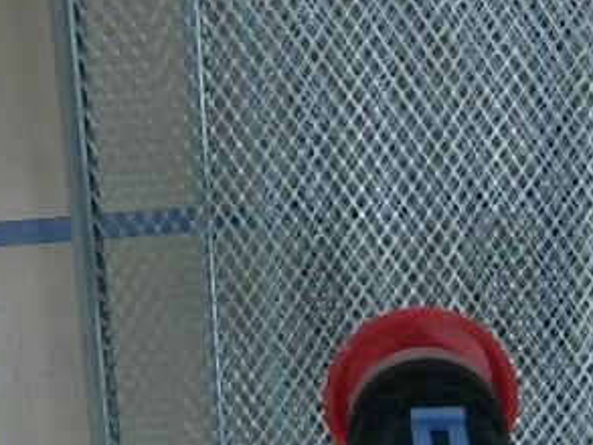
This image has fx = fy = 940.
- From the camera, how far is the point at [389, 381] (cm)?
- Around 18.9cm.
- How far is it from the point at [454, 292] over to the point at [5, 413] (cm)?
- Roughly 19.1cm in a straight line.
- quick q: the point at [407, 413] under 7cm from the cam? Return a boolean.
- false
